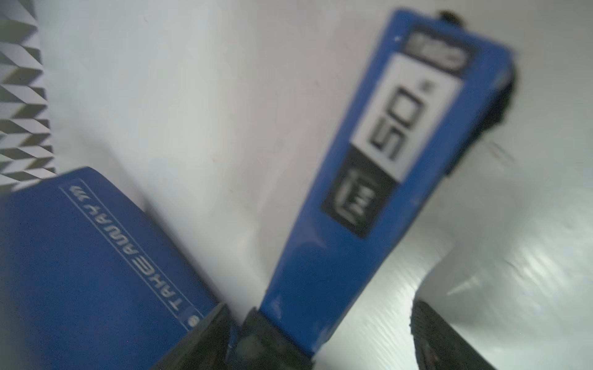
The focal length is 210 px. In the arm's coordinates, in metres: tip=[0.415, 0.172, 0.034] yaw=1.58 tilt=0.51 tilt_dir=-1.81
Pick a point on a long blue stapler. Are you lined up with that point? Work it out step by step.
Long blue stapler: pixel (369, 160)
Spot straight below the gripper: (337, 275)
Error right in the picture ≈ 0.018 m
Error up in the picture ≈ 0.068 m
Picture right, in the arm's axes = (cos(yaw), sin(yaw)) = (cos(1.58), sin(1.58)) = (-0.009, 1.000)
Picture up, in the arm's axes = (-sin(yaw), cos(yaw)) = (-1.000, -0.009)
Move = error right · picture right + error up · picture up = 0.018 · (-0.009, 1.000) + 0.068 · (-1.000, -0.009) = (-0.068, 0.017) m
Goal = tip + move = (0.415, 0.172) + (-0.068, 0.017) = (0.347, 0.189) m
Length of the move = √((-0.068)² + 0.017²) = 0.070 m
Lined up (within 0.02 m)? 0.070 ≥ 0.02, so no
